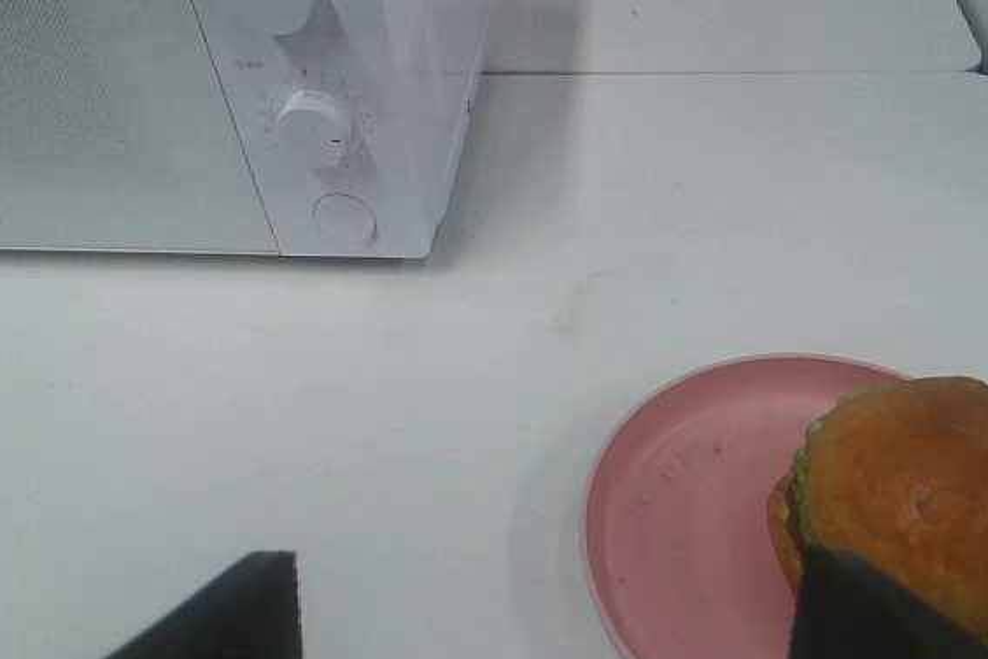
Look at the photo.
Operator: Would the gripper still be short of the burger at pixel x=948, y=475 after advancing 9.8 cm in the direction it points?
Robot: yes
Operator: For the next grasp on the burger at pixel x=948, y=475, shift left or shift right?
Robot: right
